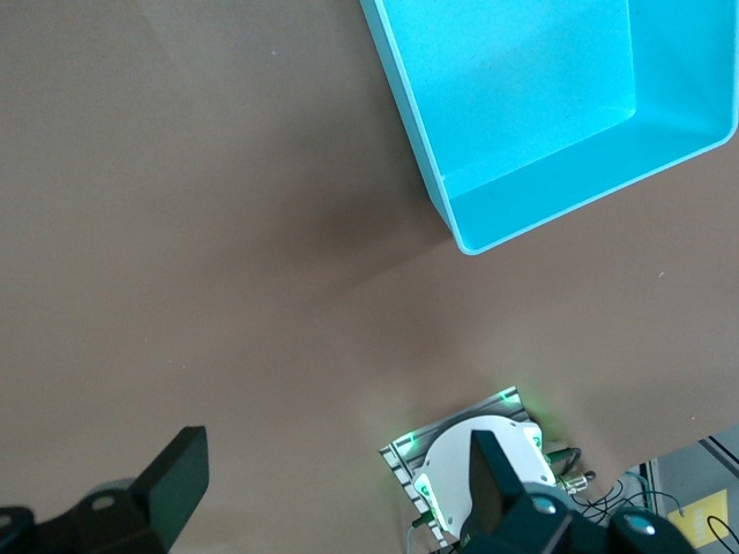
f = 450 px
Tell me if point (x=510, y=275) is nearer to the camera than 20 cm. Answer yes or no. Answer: no
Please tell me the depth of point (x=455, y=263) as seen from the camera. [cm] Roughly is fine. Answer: 48 cm
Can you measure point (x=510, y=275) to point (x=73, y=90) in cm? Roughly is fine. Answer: 44 cm
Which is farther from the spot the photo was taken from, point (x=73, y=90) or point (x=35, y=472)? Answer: point (x=35, y=472)
